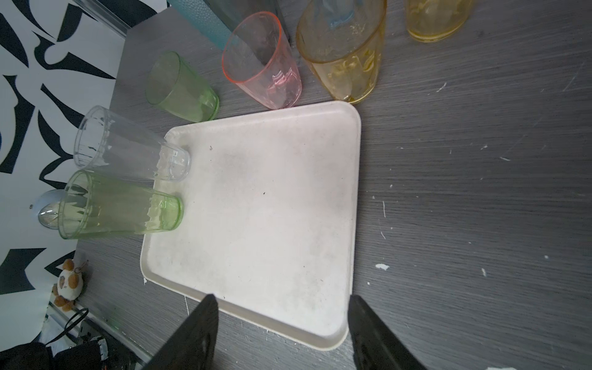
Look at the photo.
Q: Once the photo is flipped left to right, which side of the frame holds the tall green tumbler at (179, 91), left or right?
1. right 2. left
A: 1
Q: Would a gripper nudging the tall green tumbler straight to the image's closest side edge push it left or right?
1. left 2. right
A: 1
